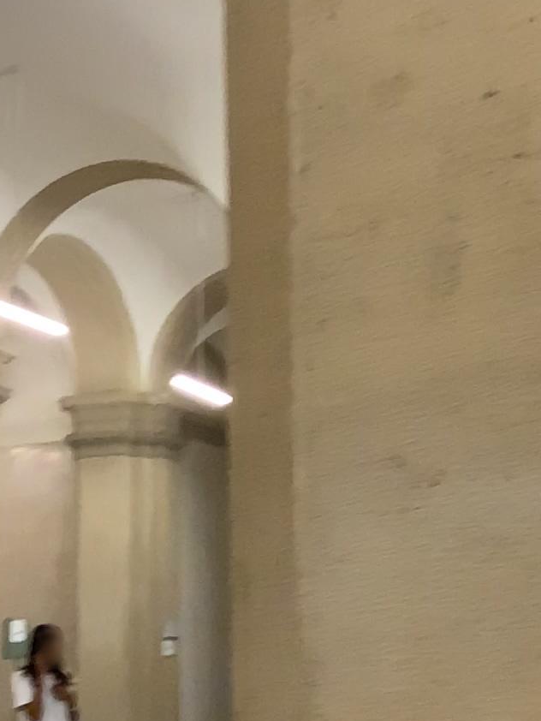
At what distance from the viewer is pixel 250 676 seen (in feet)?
6.41

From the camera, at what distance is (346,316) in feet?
5.90

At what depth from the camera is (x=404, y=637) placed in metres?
1.69

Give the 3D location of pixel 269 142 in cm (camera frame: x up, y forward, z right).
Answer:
(32, 201, 0)

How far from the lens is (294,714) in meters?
1.76

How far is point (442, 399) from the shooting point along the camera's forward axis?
1.73 meters

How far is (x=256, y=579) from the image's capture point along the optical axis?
1.94m

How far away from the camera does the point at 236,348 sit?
2.07 m

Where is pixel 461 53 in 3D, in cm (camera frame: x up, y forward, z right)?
(40, 181, 25)

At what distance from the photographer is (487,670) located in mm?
1645

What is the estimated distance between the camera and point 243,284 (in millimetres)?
2066
